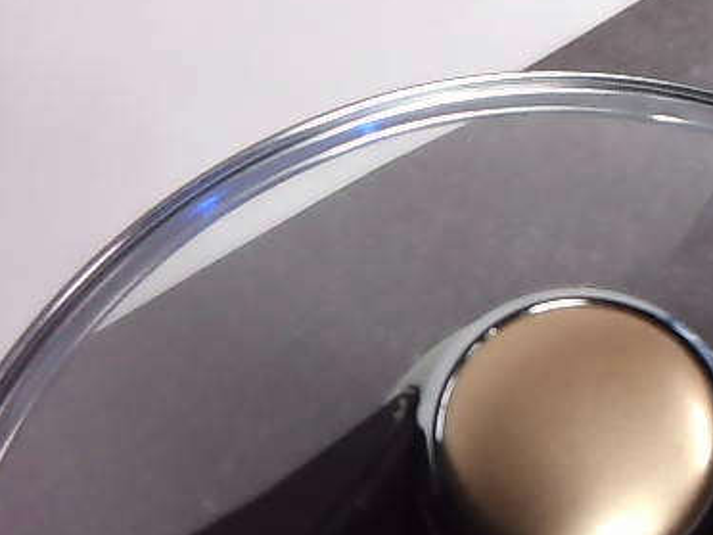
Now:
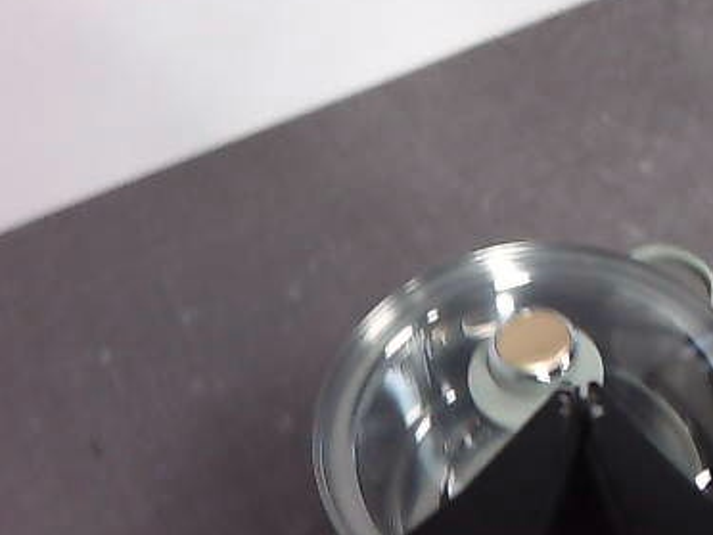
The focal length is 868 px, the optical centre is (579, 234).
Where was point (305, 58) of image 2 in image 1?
hidden
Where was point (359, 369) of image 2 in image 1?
out of view
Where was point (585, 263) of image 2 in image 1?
hidden
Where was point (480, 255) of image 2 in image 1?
hidden
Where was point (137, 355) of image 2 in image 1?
out of view
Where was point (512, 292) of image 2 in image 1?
hidden
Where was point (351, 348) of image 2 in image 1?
out of view
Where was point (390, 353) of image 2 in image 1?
out of view
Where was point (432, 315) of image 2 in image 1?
out of view
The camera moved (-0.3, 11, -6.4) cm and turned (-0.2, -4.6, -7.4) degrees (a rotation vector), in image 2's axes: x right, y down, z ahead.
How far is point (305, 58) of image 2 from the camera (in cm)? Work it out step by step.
Match in image 1: hidden, so can't triangulate
Depth by eye ≈ 86.0 cm
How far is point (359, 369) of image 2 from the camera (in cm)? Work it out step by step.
Match in image 1: out of view, so can't triangulate
Depth by eye ≈ 49.2 cm
